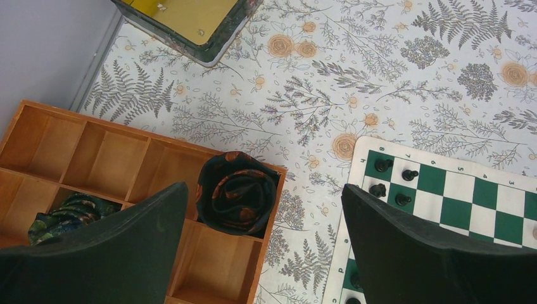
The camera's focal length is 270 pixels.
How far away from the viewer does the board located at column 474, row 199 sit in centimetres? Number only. 36.8
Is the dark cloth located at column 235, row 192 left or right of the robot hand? left
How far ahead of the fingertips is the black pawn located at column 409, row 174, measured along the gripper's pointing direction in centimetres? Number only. 13.5
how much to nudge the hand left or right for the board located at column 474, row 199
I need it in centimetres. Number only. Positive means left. -28.2
